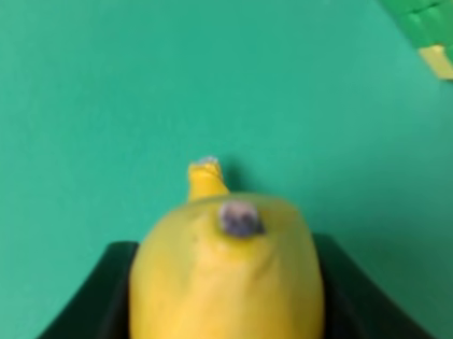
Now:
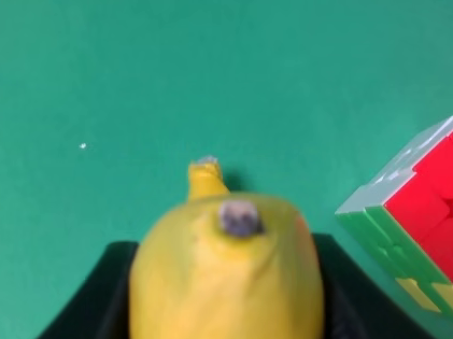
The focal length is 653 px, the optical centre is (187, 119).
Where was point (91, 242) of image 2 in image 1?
out of view
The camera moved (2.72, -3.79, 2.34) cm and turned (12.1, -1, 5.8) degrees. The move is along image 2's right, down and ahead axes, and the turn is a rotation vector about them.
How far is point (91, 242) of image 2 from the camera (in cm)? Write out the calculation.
Same point in image 1: out of view, so can't triangulate
Estimated depth: about 24.1 cm
